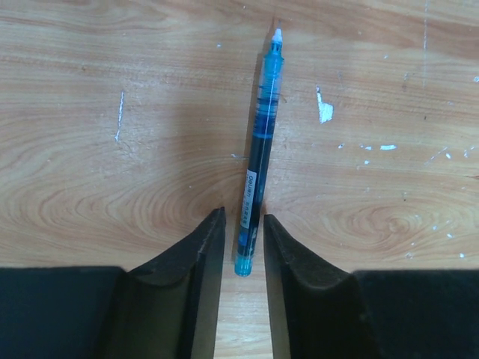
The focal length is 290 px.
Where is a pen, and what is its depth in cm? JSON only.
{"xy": [270, 85], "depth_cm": 12.7}
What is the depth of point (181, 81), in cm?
12.6
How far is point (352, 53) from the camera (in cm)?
13.2
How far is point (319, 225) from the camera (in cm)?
16.3
